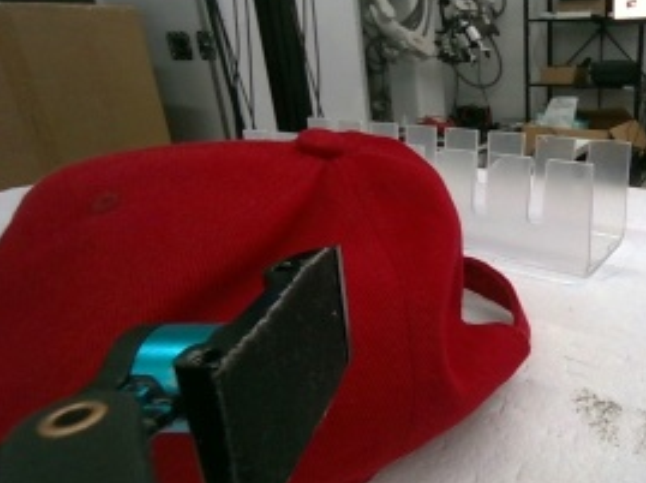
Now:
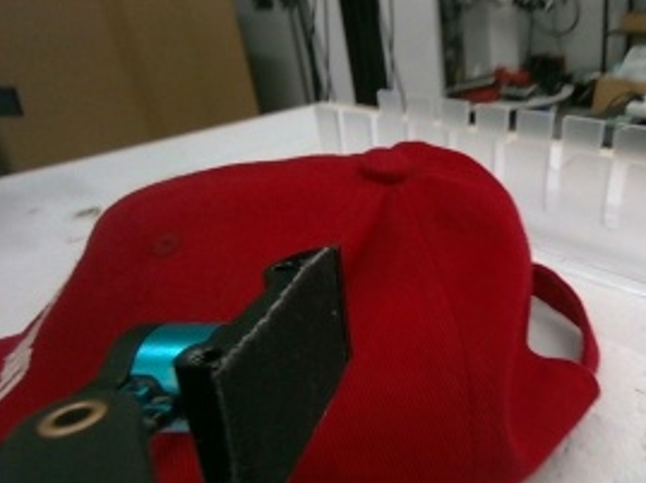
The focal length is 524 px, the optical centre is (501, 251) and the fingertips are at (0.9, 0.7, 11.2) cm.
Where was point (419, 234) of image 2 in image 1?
[356, 200]
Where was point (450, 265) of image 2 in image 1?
[385, 225]
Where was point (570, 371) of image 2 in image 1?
[502, 330]
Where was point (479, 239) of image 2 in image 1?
[411, 204]
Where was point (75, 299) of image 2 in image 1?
[9, 259]
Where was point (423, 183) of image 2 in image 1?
[359, 159]
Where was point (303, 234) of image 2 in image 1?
[244, 201]
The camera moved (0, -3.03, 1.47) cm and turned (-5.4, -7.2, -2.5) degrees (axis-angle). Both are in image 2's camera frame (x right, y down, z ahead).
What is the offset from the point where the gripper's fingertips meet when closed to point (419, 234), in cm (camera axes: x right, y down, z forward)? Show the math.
Same point in image 1: (356, 200)
Lens distortion: small
Corrected for the turn = (356, 200) rotated by (5.4, 7.2, 2.5) degrees = (427, 147)
Parallax in y = 147 − 234 = -87 px
Pixels from centre = 147 − 251 = -104 px
Depth = (focal length × move down − pixels from centre × move ahead) / parallax = (524 × (-3.03) − (-104) × 1.47) / (-87) = (-1587.72 − (-152.88)) / (-87) = -1434.84 / (-87) = 16.5 cm
Right of the camera = (x − centre x) × depth / focal length = (419 − 501) × 16.5 / 524 = -2.6 cm
Down from the camera = (y − centre y) × depth / focal length = (234 − 251) × 16.5 / 524 = -0.5 cm
From the fingertips = (right, down, depth) − fingertips = (-2.6, -0.5, 16.5) − (0.9, 0.7, 11.2) = (-3.5, -1.2, 5.3) cm
Would closing now pinch that exact spot? no
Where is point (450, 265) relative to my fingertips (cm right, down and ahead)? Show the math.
Same point in image 1: (385, 225)
Lens distortion: small
Corrected for the turn = (385, 225) rotated by (5.4, 7.2, 2.5) degrees = (454, 172)
Parallax in y = 172 − 265 = -93 px
Pixels from centre = 172 − 251 = -79 px
Depth = (focal length × move down − pixels from centre × move ahead) / parallax = (524 × (-3.03) − (-79) × 1.47) / (-93) = (-1587.72 − (-116.13)) / (-93) = -1471.59 / (-93) = 15.8 cm
Right of the camera = (x − centre x) × depth / focal length = (450 − 501) × 15.8 / 524 = -1.5 cm
Down from the camera = (y − centre y) × depth / focal length = (265 − 251) × 15.8 / 524 = 0.4 cm
From the fingertips = (right, down, depth) − fingertips = (-1.5, 0.4, 15.8) − (0.9, 0.7, 11.2) = (-2.4, -0.3, 4.6) cm
Would closing now pinch that exact spot? no
